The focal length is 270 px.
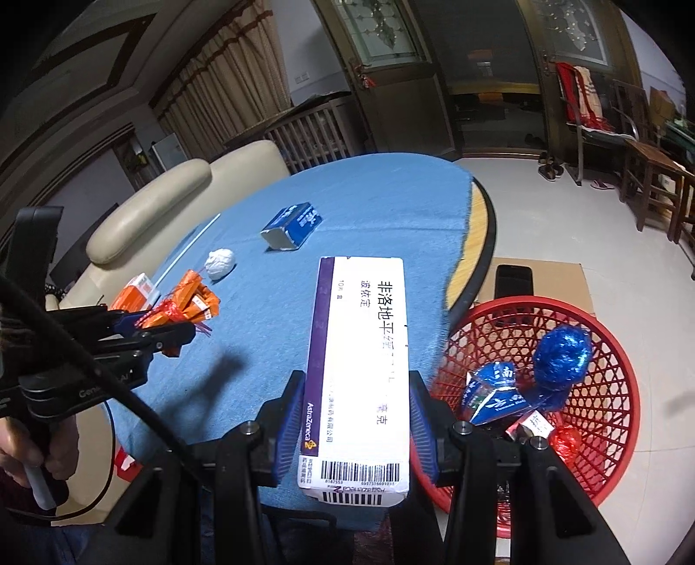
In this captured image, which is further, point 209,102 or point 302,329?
point 209,102

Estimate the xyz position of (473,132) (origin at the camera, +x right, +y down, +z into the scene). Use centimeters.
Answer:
(123.1, -175.5, 209.4)

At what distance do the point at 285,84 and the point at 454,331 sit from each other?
127.32 inches

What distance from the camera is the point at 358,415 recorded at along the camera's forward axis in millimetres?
99

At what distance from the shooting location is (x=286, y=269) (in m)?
0.36

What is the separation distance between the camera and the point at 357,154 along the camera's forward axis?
2024 millimetres

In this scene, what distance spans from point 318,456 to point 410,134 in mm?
2285

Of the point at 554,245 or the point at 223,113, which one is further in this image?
the point at 223,113

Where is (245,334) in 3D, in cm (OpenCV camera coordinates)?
(-12.3, 3.3, 29.2)

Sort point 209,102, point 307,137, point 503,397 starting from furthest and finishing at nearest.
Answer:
point 209,102 > point 307,137 > point 503,397

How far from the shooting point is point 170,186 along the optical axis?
67.3 centimetres

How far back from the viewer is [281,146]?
2.14 m

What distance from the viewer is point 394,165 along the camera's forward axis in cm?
55.4

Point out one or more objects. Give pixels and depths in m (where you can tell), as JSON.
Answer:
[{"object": "blue carton", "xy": [498, 398], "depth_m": 0.255}, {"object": "small red wrapper", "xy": [567, 441]}, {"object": "medicine box", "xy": [361, 370], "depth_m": 0.110}, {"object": "red basket", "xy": [617, 417]}, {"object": "blue foil ball", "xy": [563, 354], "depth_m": 0.197}]

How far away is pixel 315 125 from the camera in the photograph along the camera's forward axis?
6.122ft

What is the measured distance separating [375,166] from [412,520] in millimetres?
660

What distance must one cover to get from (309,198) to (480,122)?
2542mm

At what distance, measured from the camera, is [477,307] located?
26.6 centimetres
